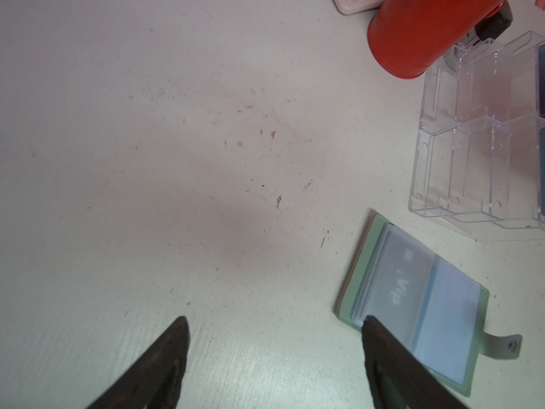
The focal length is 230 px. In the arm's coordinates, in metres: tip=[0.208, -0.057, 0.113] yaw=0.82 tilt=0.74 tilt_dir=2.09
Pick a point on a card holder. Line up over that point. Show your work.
Card holder: at (414, 297)
Where the gripper would land: (240, 295)
Offset right in the picture ≈ 0.176 m
Offset up in the picture ≈ -0.008 m
Picture right, in the arm's axes = (cos(yaw), sin(yaw)) = (cos(0.82), sin(0.82)) = (0.682, 0.731)
Picture up, in the arm's axes = (-sin(yaw), cos(yaw)) = (-0.731, 0.682)
Move = offset right × picture right + offset up × picture up = 0.176 × (0.682, 0.731) + (-0.008) × (-0.731, 0.682) = (0.126, 0.123) m
New position = tip + move = (0.208, -0.057) + (0.126, 0.123) = (0.334, 0.066) m
Distance to move = √(0.126² + 0.123²) = 0.176 m
Lined up before moving (within 0.02 m)? 0.176 ≥ 0.02, so no
